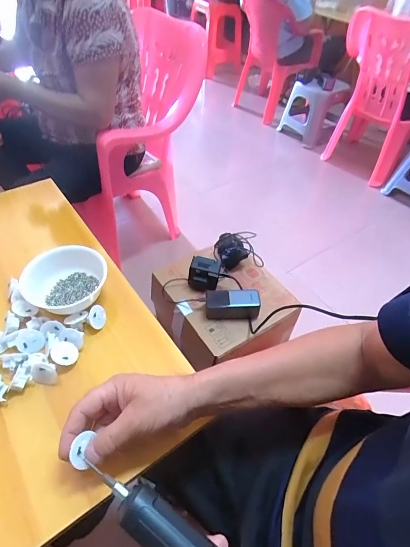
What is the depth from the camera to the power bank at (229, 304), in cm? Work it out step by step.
Edge pixels: (205, 304), (260, 304)
Actual span across the view ≈ 13.6 cm
Span in pixels = 260 - 205 = 55 px
Focal length ≈ 330 px
Depth = focal length · actual span / span in pixels = 330 · 13.6 / 55 = 81.6 cm
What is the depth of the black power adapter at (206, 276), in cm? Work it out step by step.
Edge pixels: (207, 257), (200, 292)
Actual span across the view ≈ 9.0 cm
Span in pixels = √((207 - 200)² + (292 - 257)²) = 36 px
Depth = focal length · actual span / span in pixels = 330 · 9.0 / 36 = 82.5 cm
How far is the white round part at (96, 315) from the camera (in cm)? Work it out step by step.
Edge pixels: (96, 304), (96, 330)
Actual span across the view ≈ 3.6 cm
Span in pixels = 330 - 304 = 26 px
Depth = focal length · actual span / span in pixels = 330 · 3.6 / 26 = 45.7 cm
